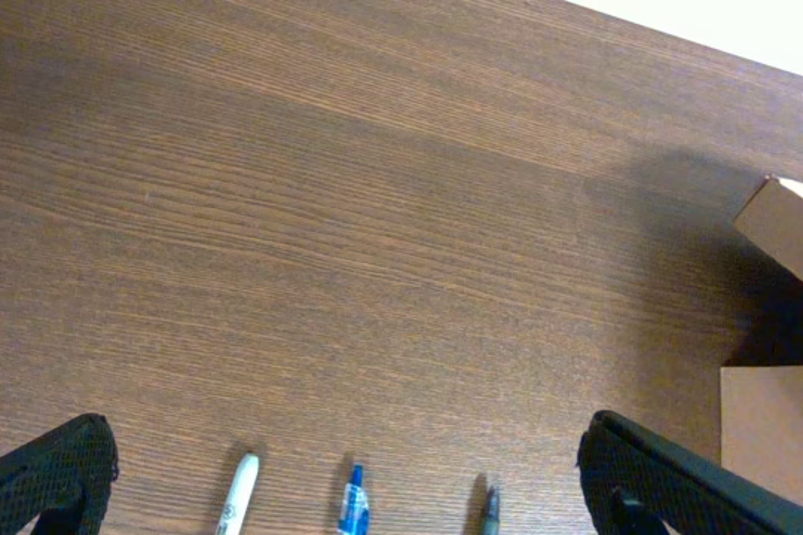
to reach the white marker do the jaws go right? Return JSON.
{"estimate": false}
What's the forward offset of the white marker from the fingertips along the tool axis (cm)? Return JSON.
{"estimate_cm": 10.2}
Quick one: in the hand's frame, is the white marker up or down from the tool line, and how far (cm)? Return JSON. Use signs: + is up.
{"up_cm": -13.5}
